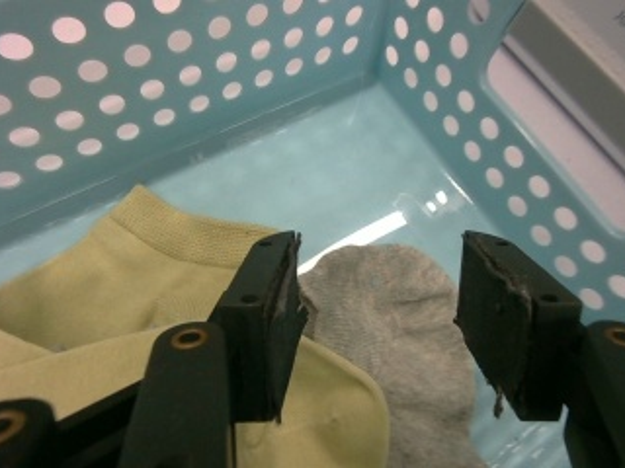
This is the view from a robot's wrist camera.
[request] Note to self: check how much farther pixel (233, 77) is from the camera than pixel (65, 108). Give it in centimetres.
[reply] Along the optical axis, pixel (233, 77) is offset behind pixel (65, 108) by 2.5 centimeters.
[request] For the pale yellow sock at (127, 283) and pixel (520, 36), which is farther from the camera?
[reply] Looking at the pale yellow sock at (127, 283) and pixel (520, 36), the one further back is the pale yellow sock at (127, 283).
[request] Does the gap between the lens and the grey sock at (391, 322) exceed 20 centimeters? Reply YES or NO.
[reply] NO
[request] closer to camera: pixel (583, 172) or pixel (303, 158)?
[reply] Depth-wise, of pixel (583, 172) and pixel (303, 158), the nearer is pixel (583, 172).
